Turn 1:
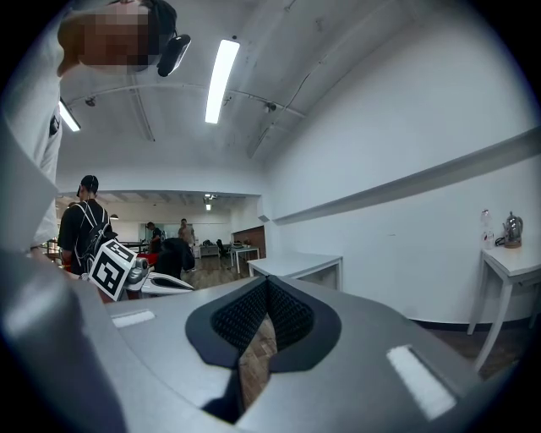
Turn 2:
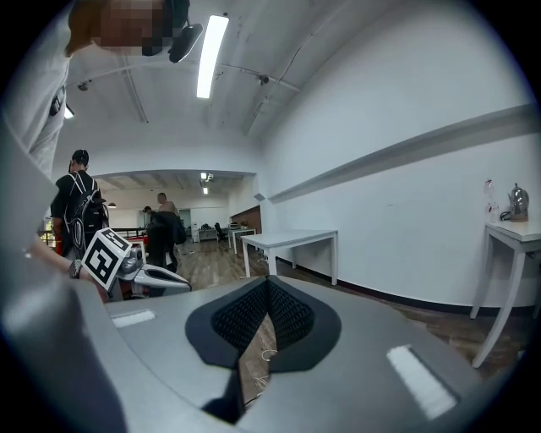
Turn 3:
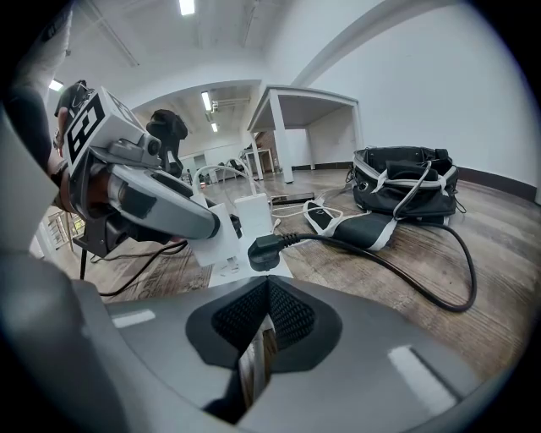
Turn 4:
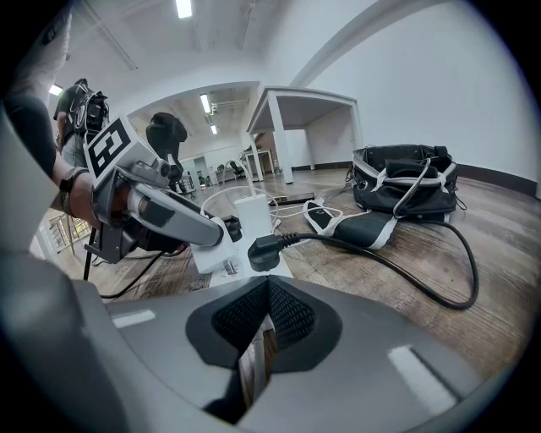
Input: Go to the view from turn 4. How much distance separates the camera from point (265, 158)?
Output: 4.28 metres
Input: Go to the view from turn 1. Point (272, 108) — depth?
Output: 1.57 metres
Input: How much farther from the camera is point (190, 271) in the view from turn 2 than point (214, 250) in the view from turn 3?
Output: 2.34 metres
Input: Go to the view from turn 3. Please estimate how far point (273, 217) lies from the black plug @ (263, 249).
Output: 0.23 metres
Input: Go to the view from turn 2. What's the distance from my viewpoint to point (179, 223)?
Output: 1.46 metres
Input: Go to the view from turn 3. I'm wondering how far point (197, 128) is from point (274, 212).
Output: 6.82 metres
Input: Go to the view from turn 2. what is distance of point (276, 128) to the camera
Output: 2.44 metres
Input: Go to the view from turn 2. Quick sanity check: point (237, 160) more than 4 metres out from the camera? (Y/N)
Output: N
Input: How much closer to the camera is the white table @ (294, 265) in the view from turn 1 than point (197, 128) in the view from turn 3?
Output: 3.35 metres
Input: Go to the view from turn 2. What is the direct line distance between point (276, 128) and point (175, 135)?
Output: 2.33 metres
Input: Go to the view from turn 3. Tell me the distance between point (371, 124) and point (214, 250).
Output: 1.65 metres
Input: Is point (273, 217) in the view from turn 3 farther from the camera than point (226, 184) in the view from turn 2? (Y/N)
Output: N
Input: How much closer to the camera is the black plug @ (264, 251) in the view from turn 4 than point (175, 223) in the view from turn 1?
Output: 5.12 metres
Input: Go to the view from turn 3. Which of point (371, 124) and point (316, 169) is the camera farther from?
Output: point (316, 169)
